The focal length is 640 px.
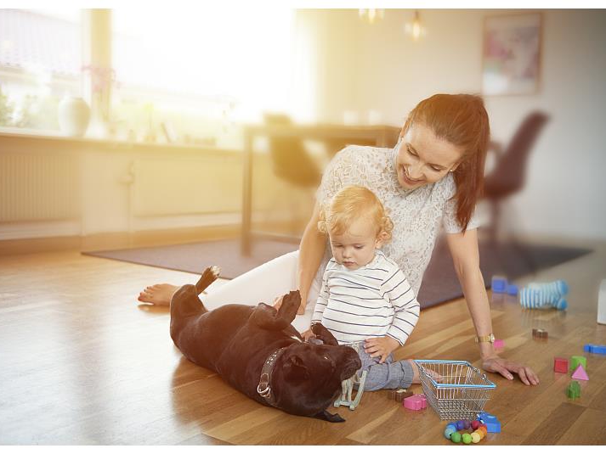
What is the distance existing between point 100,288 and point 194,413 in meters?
1.57

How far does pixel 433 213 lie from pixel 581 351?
74 cm

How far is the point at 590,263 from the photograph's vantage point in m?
4.41

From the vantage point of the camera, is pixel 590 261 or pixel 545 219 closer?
pixel 590 261

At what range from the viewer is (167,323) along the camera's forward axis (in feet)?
7.25

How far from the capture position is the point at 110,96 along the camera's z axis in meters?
4.70

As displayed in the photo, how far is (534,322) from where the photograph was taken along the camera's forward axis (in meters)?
2.50

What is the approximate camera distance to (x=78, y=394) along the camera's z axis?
148 centimetres

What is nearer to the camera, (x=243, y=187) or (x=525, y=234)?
(x=243, y=187)

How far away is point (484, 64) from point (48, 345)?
210 inches

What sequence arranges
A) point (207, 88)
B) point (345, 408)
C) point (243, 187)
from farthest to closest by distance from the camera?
point (207, 88) → point (243, 187) → point (345, 408)

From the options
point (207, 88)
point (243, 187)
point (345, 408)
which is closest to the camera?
point (345, 408)

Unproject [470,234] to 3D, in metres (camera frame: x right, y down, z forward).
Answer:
(0.46, 0.02, 1.80)

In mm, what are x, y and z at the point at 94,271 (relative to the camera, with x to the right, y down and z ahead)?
(-1055, 228, 3241)

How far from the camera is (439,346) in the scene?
2.06 meters

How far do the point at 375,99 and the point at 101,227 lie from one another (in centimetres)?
344

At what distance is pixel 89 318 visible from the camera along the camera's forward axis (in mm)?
2243

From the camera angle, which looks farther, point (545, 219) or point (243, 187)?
point (545, 219)

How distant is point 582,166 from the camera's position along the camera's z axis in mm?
5862

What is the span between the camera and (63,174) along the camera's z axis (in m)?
4.17

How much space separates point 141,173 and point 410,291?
11.4ft

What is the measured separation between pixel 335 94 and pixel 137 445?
235 inches

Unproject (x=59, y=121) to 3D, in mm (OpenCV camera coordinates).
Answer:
(-1627, -706, 4276)
